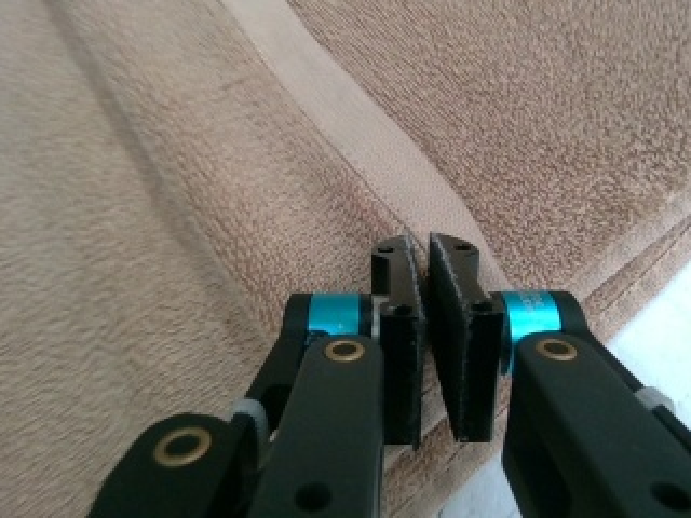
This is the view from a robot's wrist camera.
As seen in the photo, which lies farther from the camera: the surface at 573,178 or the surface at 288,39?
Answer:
The surface at 288,39
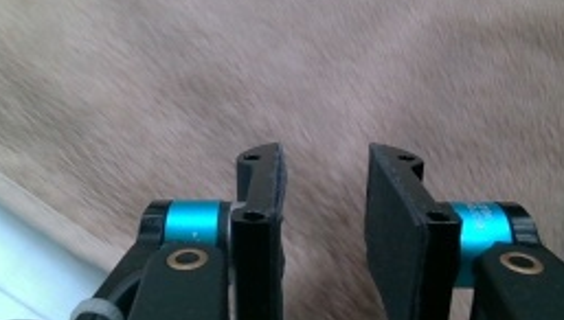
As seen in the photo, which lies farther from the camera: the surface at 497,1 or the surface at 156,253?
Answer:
The surface at 497,1
